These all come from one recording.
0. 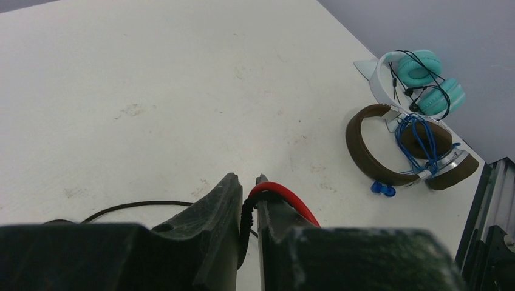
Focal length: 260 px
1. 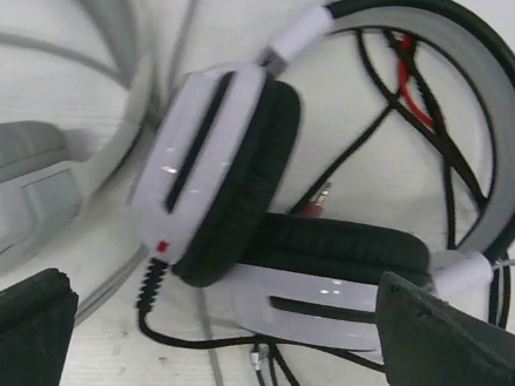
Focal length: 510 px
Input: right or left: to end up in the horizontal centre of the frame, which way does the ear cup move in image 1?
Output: left
